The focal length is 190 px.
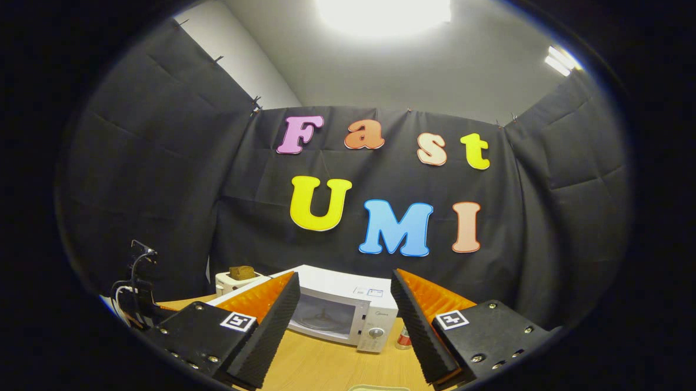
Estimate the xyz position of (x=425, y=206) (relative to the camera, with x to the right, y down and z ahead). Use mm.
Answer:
(388, 64, 888)

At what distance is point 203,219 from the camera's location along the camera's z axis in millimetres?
872

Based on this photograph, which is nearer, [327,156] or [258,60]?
[327,156]

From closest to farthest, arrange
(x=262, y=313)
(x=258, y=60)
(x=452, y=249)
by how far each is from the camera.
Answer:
(x=262, y=313)
(x=452, y=249)
(x=258, y=60)

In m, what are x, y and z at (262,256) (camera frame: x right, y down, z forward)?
(-0.464, 0.381, 0.909)

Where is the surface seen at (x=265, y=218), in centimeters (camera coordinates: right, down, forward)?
(-44.6, 14.1, 94.3)

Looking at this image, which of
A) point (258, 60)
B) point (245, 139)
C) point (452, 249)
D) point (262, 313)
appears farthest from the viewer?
point (258, 60)

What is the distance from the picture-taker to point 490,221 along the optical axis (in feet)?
2.573

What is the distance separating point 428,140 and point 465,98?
5.082ft

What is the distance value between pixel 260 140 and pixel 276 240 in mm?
715

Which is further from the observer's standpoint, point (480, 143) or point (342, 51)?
point (342, 51)

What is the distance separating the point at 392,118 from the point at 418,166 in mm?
385

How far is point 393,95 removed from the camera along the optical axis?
2.024m

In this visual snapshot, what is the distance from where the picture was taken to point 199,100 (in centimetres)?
66.2

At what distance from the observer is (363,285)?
570mm

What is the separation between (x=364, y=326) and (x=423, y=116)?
1.230m

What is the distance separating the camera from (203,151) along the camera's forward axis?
2.646ft

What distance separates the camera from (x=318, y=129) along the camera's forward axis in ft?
3.508

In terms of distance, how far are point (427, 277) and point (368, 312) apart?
52.9 cm

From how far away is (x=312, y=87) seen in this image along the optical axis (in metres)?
2.112

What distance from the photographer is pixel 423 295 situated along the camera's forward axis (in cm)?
9.9

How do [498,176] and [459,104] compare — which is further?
[459,104]

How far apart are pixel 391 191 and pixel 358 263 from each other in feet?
1.440
